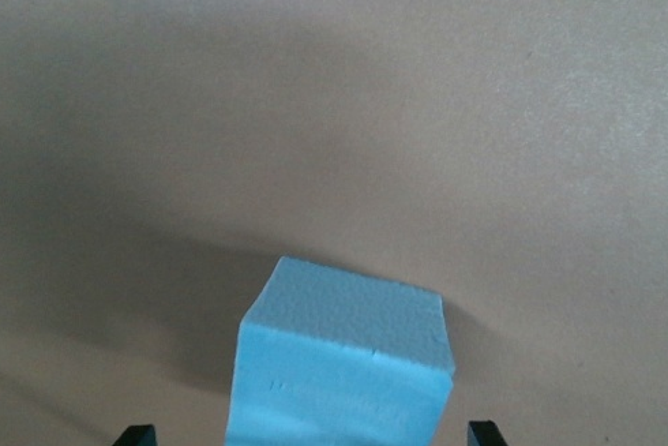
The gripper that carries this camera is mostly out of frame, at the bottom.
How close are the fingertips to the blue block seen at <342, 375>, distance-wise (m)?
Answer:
0.040 meters
